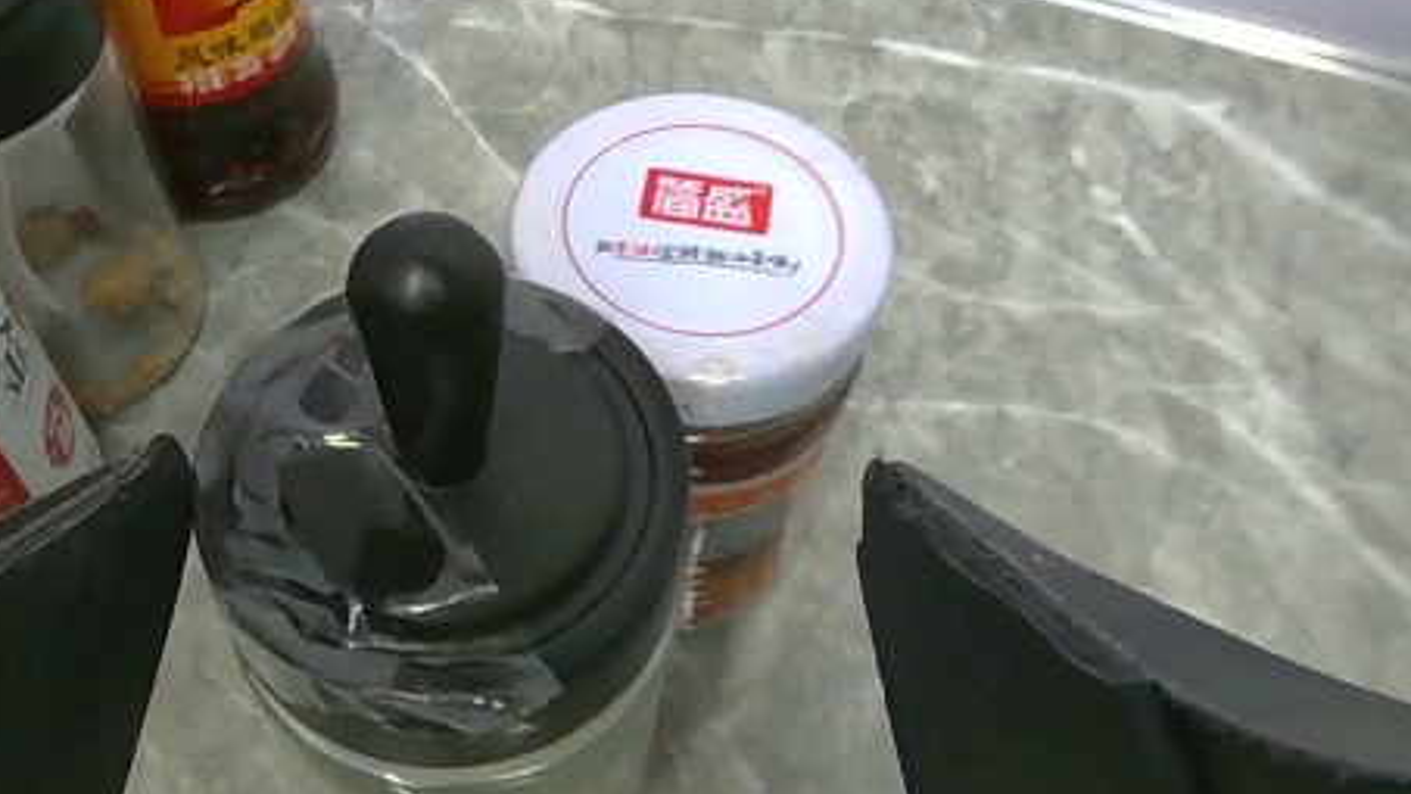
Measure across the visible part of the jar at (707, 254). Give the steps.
Physical span ≈ 7.1 cm
Endpoints: (631, 99), (814, 471)
Apparent span = √((814 - 631)² + (471 - 99)²) = 415 px
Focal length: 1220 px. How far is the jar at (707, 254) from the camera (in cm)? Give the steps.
Distance = focal length · physical span / apparent span = 1220 · 7.1 / 415 = 20.9 cm
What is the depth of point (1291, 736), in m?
0.069
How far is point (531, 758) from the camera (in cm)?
14.1
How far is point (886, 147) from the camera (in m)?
0.339
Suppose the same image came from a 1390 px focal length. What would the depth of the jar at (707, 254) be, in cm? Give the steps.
Distance = focal length · physical span / apparent span = 1390 · 7.1 / 415 = 23.8 cm
